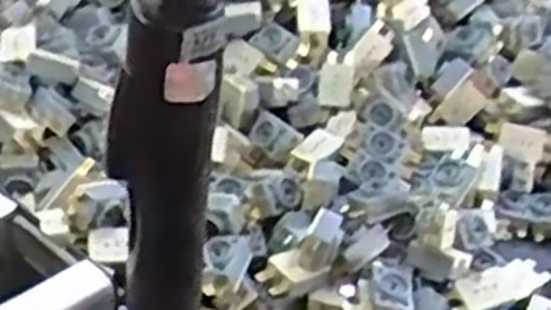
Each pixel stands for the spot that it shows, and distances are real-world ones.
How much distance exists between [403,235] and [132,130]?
0.36 meters

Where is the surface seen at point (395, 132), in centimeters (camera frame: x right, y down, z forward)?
(9.3, -1.8, 73.6)

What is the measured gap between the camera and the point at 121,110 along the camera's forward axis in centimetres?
37.8

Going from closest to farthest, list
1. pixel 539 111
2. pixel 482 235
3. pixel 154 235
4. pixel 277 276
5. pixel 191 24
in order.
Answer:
pixel 191 24
pixel 154 235
pixel 277 276
pixel 482 235
pixel 539 111

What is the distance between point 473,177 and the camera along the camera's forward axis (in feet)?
2.45

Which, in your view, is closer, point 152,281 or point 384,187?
point 152,281

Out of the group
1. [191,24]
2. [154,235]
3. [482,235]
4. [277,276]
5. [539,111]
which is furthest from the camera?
[539,111]

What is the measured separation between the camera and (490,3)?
2.842 feet

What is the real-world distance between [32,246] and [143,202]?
4.99 inches

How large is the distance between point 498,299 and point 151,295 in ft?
1.02

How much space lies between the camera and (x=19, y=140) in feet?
2.15

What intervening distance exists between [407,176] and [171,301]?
1.062 feet

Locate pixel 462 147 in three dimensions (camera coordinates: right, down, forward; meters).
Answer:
(0.150, -0.006, 0.759)

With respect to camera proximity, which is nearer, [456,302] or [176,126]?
[176,126]

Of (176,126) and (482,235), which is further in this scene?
(482,235)

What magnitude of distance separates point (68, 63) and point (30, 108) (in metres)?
0.05

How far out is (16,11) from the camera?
2.475ft

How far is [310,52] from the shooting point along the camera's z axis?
78.4 cm

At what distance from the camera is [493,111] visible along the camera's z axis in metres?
0.80

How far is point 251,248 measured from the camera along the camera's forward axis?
0.65 m

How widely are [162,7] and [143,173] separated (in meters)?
0.07

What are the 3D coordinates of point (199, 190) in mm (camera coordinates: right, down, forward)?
(-33, 15, 402)

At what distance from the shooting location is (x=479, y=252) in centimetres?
69.9
